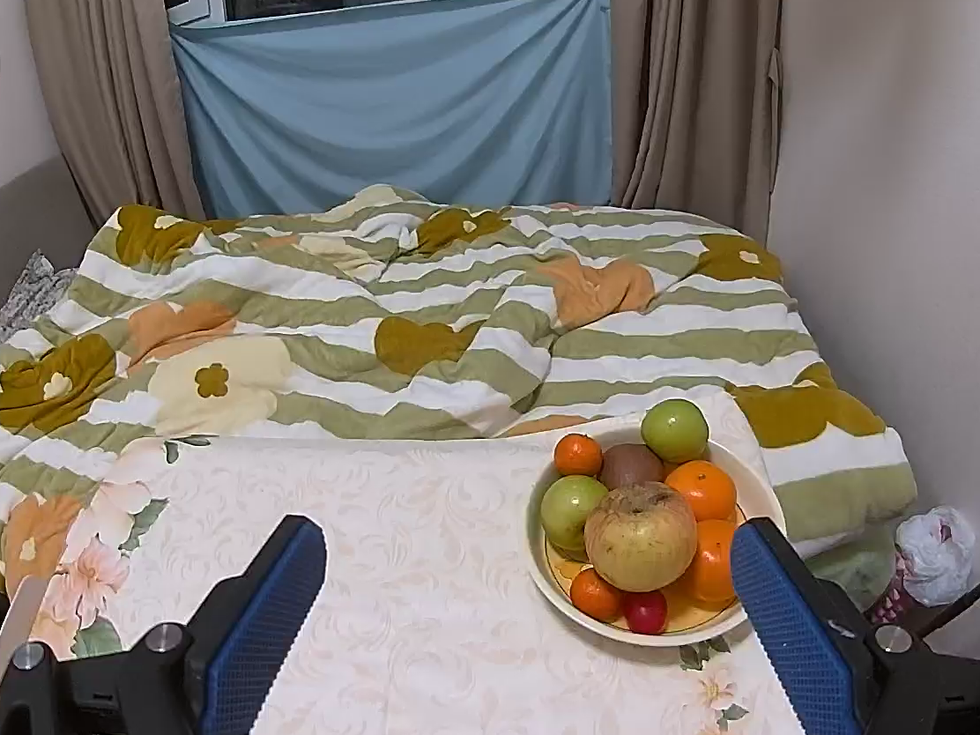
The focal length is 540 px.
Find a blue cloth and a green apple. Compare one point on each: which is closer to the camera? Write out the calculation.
Blue cloth: pixel (476, 96), depth: about 140.5 cm
Green apple: pixel (677, 430), depth: about 40.3 cm
Compare the depths: 40.3 < 140.5
Answer: green apple
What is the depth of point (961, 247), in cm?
62.1
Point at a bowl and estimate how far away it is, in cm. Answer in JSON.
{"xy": [691, 625], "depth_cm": 33.6}
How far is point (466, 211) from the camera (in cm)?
132.3
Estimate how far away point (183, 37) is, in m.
1.157
